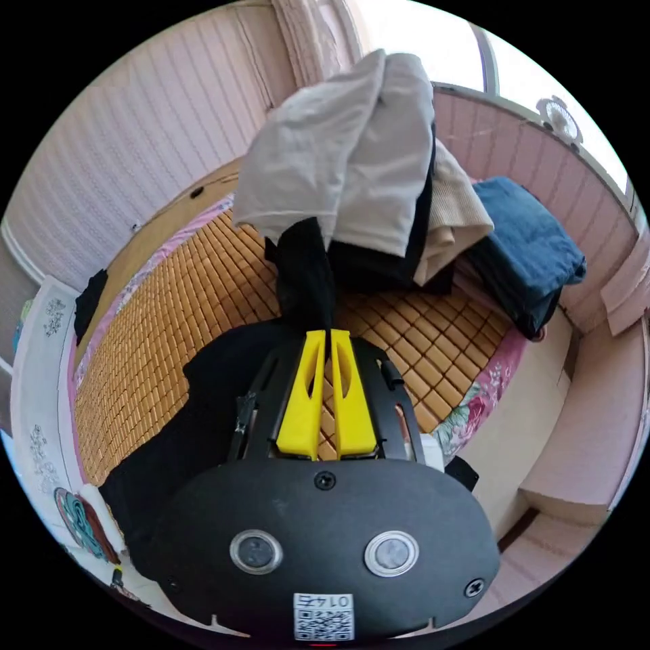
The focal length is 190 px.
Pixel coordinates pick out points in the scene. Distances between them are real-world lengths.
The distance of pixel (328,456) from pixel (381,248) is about 31.4 cm.
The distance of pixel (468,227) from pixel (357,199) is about 19.0 cm.
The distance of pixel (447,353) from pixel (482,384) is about 9.1 cm.
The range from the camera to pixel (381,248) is 23.2 cm.
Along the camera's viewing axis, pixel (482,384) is 26.0 cm out.
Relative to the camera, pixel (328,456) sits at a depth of 26.3 cm.
